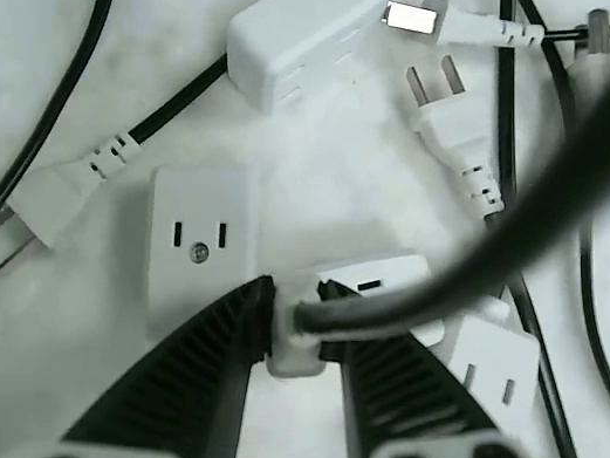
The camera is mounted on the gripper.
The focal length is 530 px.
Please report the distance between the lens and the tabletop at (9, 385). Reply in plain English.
It's roughly 14.9 centimetres from the lens.
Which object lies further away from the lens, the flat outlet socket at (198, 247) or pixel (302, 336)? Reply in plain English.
Farther: the flat outlet socket at (198, 247)
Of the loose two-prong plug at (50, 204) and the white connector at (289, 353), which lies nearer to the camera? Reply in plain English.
That's the white connector.
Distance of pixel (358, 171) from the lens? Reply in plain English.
Close to 15.6 centimetres.
